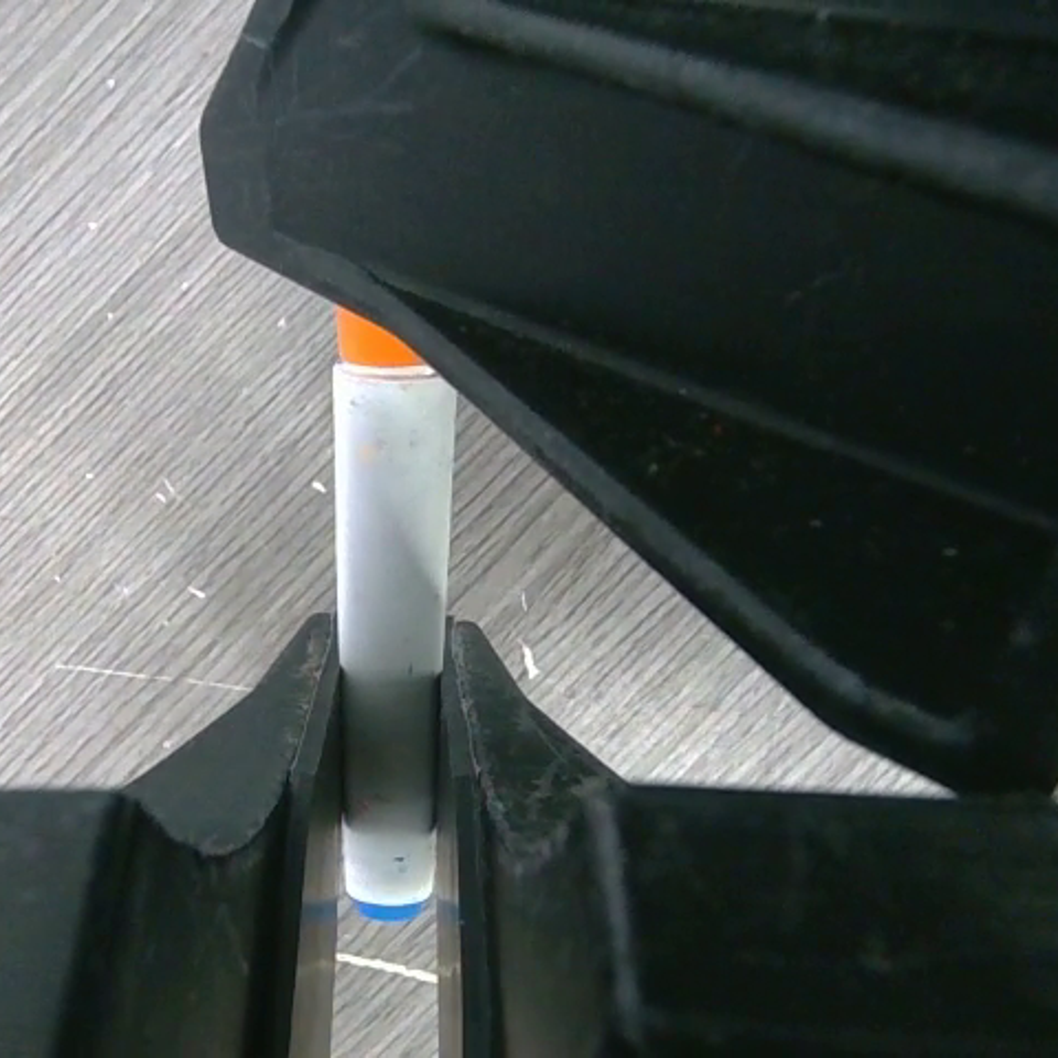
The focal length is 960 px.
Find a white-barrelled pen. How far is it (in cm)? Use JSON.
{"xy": [389, 552], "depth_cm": 10.4}
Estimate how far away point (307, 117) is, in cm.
7.4
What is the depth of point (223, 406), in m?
0.206
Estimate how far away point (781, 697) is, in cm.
19.3
